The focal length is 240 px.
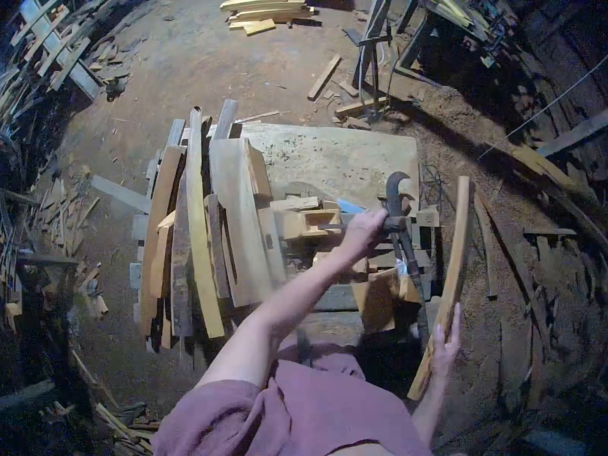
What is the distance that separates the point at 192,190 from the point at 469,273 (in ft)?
5.369

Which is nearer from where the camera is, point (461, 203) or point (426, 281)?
point (461, 203)

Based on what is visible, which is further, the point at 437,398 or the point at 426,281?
the point at 426,281

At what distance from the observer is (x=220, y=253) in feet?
1.760

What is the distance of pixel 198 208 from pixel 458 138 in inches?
76.06

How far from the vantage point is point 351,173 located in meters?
0.708

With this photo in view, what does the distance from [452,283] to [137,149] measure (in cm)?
187.7

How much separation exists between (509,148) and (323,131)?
209.7 centimetres

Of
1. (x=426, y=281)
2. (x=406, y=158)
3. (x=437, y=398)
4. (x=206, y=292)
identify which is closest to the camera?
(x=437, y=398)

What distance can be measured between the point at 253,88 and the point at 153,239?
4.546ft

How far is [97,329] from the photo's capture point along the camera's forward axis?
1104 mm

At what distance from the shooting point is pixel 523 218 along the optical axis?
1.268 metres

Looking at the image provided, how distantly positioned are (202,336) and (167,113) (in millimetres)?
1551

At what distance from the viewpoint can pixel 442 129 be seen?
151.0cm

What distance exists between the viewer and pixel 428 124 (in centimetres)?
150.0

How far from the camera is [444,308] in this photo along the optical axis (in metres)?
0.337

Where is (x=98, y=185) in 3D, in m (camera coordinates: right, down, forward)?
(-0.844, -0.176, 0.669)

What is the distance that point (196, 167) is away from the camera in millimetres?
568

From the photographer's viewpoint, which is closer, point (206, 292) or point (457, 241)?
point (457, 241)

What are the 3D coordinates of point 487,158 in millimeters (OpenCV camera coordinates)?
(1589, -603, 1499)

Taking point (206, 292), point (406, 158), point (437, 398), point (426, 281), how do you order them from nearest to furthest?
1. point (437, 398)
2. point (206, 292)
3. point (426, 281)
4. point (406, 158)

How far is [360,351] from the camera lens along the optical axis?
1.934 feet

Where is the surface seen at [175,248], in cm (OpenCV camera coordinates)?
(-32.9, 5.1, 53.6)
